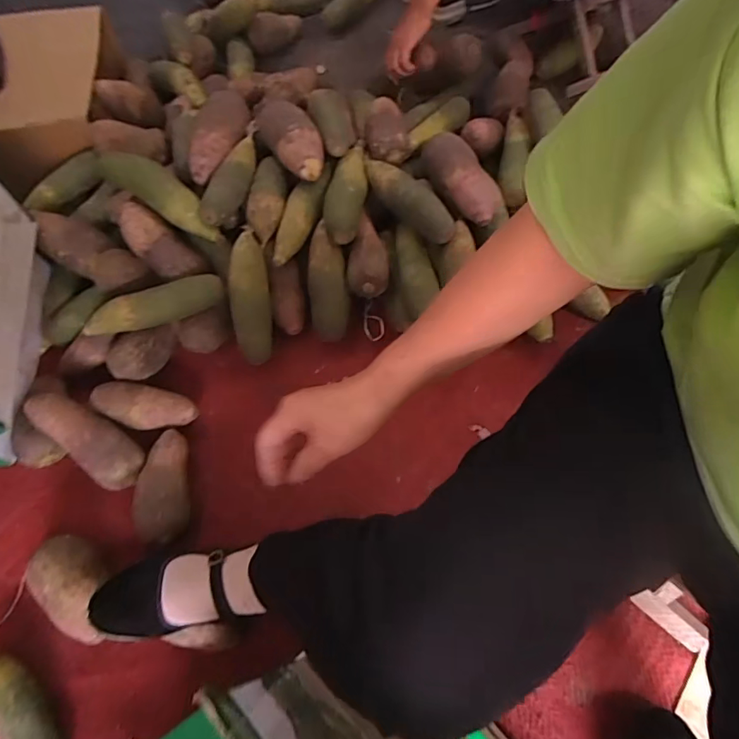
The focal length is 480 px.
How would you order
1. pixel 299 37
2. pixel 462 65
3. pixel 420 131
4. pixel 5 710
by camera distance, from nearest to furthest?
pixel 5 710 < pixel 420 131 < pixel 462 65 < pixel 299 37

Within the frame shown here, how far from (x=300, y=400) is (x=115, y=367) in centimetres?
48.0

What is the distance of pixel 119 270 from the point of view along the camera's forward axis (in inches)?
29.24

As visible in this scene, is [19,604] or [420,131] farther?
[420,131]

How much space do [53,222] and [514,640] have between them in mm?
903

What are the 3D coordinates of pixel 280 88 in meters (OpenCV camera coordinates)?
(-0.166, -0.527, 0.906)

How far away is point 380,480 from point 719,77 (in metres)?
0.598

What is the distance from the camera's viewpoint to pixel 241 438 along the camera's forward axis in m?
0.733

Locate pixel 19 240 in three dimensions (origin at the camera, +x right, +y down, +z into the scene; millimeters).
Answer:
(-513, -189, 709)

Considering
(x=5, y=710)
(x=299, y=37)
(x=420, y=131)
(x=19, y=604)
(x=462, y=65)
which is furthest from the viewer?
(x=299, y=37)

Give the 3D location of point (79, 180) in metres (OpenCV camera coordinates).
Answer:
(-0.511, -0.333, 0.850)

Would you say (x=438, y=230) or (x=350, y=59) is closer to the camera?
(x=438, y=230)

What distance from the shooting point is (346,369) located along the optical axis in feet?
2.570

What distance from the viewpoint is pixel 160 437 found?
27.77 inches

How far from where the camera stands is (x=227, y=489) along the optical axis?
2.270ft

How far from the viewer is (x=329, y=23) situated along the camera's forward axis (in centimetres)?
115.2

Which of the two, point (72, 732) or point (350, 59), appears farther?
point (350, 59)

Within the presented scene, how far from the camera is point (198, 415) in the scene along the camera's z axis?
0.749 meters

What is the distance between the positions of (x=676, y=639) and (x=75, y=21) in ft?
4.799

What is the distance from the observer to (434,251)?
0.756m

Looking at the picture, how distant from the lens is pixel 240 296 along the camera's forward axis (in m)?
0.727

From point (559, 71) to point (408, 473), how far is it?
91.6 cm

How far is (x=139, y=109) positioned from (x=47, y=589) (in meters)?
0.842
